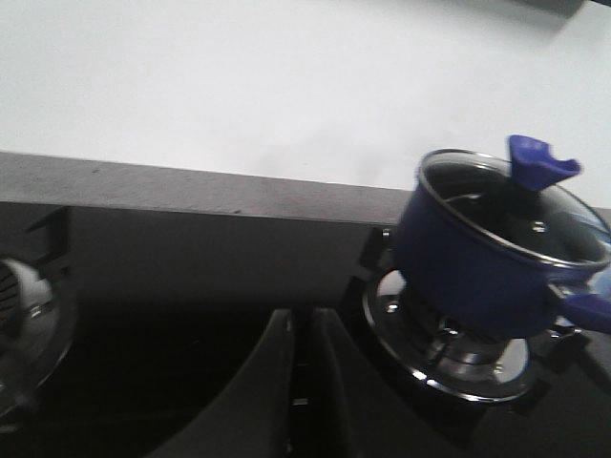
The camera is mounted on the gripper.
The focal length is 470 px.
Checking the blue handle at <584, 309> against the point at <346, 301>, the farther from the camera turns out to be the point at <346, 301>.
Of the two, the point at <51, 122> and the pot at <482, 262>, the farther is the point at <51, 122>.
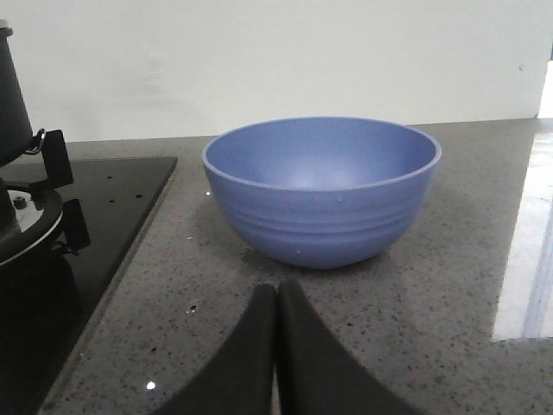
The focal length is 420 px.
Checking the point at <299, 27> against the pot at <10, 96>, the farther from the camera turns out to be the point at <299, 27>.
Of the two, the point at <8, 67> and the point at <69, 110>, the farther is the point at <69, 110>.
